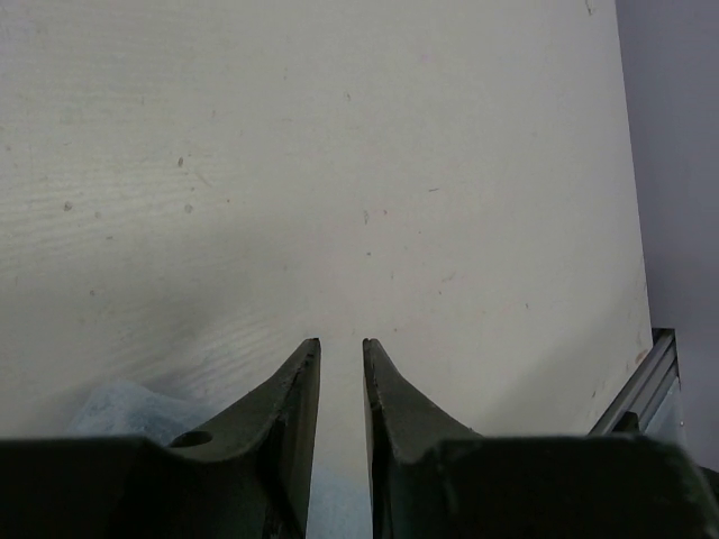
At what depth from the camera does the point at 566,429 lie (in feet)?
1.328

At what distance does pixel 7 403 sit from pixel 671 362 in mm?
734

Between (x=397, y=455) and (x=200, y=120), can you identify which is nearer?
(x=397, y=455)

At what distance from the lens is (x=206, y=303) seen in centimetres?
18.2

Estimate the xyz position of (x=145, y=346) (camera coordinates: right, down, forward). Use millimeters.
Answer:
(-84, 28, 166)

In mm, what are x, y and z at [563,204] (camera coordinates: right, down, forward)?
(183, -64, 407)

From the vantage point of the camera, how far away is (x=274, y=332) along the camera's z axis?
0.666 ft

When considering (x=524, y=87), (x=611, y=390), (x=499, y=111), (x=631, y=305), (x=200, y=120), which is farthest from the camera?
(x=631, y=305)

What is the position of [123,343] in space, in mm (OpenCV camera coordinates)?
(-90, 26, 161)

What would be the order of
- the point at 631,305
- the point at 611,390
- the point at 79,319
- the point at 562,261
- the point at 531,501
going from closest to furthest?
the point at 531,501 → the point at 79,319 → the point at 562,261 → the point at 611,390 → the point at 631,305

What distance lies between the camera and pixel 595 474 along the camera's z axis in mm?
32

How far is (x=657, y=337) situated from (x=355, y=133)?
0.592 meters

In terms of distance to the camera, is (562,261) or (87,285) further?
(562,261)

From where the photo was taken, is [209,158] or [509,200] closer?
[209,158]

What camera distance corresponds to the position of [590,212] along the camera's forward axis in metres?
0.447

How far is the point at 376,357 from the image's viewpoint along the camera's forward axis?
0.401ft

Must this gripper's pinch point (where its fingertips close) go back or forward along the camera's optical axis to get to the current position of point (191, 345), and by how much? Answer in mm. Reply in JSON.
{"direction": "forward", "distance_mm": 29}

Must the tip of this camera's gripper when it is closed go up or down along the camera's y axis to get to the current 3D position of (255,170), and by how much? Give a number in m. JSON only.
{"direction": "up", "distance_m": 0.071}

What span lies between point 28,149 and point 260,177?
0.278 feet

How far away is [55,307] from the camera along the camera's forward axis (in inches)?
5.79

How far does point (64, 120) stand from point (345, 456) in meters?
0.193

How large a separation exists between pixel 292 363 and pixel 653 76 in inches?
25.10

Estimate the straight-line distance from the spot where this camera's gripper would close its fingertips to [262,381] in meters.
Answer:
0.068

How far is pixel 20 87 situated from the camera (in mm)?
142

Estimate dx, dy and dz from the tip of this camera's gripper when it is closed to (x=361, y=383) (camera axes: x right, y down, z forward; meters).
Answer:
(0.005, 0.035, 0.089)

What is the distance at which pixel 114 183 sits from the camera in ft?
0.524

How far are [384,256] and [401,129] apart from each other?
0.078m
